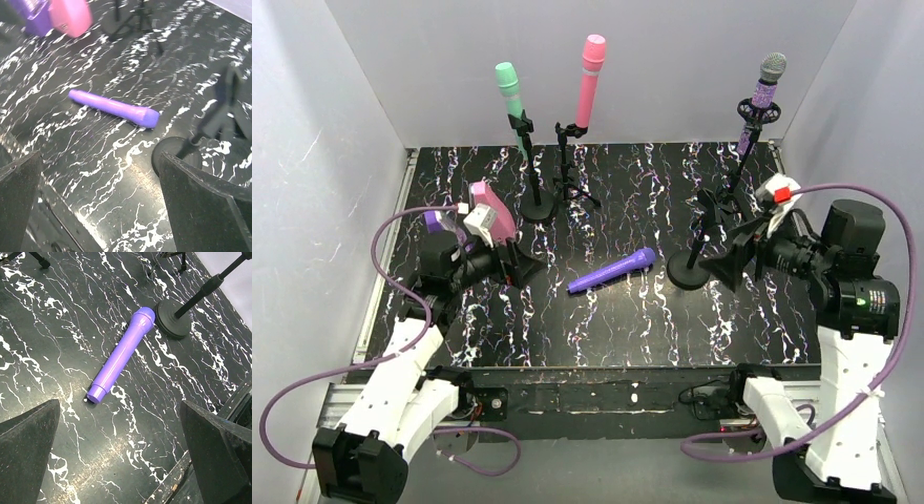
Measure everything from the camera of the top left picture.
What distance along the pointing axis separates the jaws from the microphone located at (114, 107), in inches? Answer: 11.0 inches
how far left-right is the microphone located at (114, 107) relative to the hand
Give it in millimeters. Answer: 34 millimeters to the right
